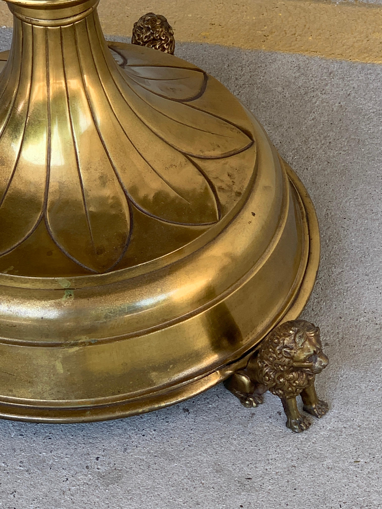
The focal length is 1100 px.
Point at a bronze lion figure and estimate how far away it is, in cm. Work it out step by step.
Location: (285, 372)
Opposite edges: (255, 406), (306, 321)
Size in pixels = √((306 - 255)² + (406 - 321)²) = 99 px
Real size ≈ 7.0 cm
Depth = focal length · real size / size in pixels = 1100 · 7.0 / 99 = 77.8 cm
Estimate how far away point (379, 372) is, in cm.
85.5
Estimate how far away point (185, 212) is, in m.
0.797
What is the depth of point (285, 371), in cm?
77.8
